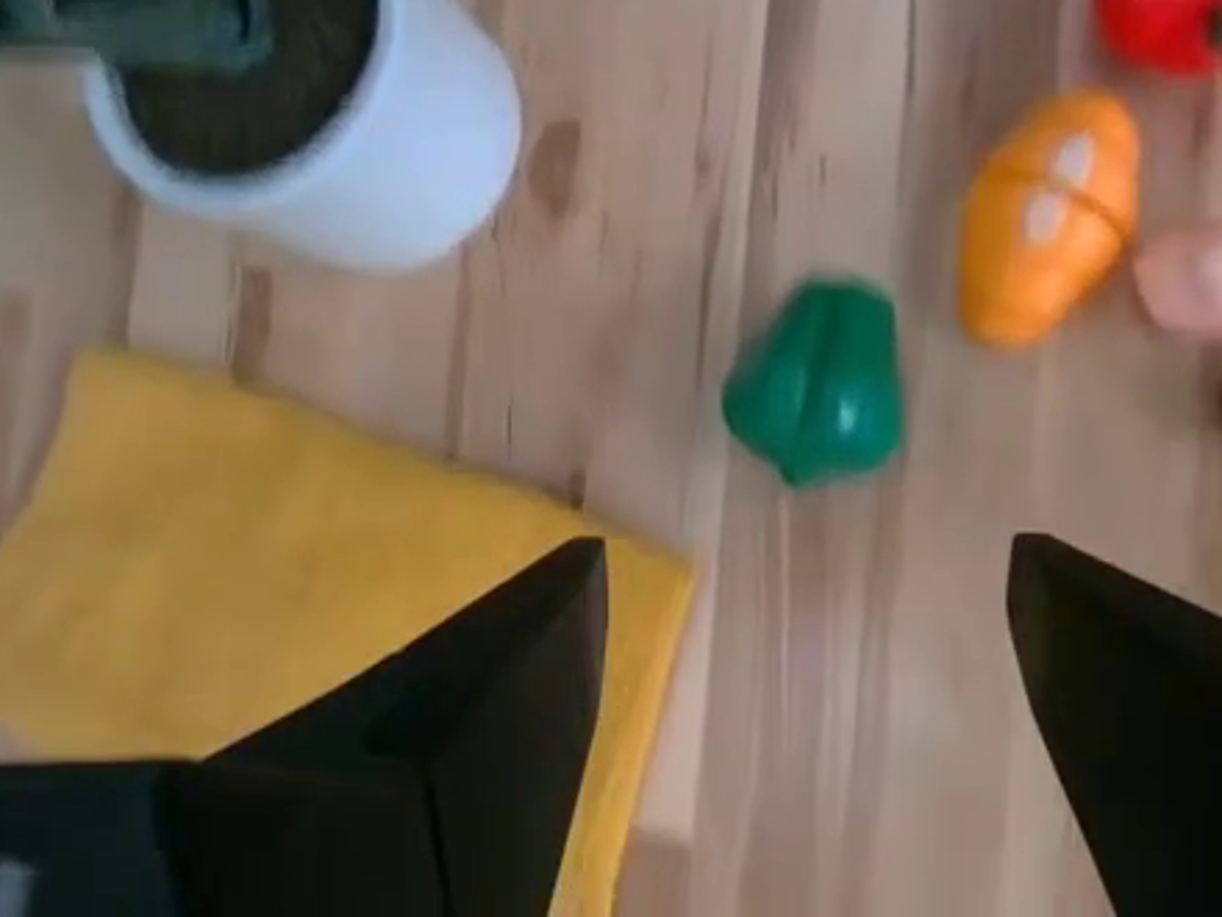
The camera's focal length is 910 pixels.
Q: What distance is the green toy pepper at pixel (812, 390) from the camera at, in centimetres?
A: Roughly 22.9 centimetres
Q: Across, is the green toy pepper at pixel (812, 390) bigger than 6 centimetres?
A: No
